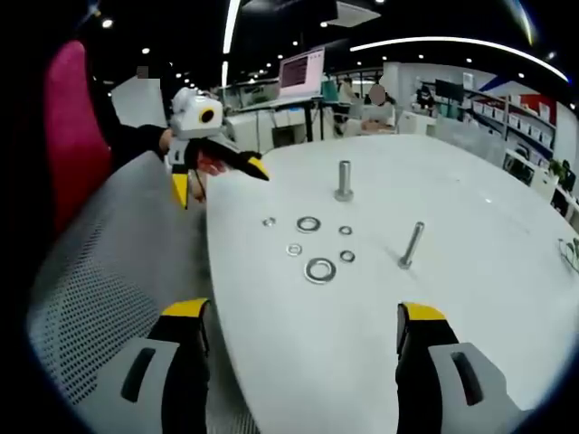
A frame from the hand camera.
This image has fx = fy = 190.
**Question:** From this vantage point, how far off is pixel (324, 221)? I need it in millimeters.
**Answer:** 288 mm

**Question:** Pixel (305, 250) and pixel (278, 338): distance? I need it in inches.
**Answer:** 4.7 in

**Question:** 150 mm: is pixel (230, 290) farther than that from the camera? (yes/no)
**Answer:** yes

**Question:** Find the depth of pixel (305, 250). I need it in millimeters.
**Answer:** 242 mm

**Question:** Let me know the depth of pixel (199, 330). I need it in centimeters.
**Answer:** 7.7 cm

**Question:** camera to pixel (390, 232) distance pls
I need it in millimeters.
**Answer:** 252 mm

